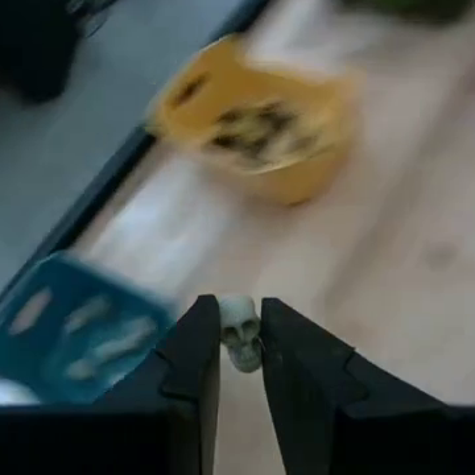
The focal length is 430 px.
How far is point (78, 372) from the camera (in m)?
0.33
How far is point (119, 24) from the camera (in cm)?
244.8
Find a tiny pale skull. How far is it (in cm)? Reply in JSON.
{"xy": [239, 329], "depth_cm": 10.2}
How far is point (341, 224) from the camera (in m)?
0.30
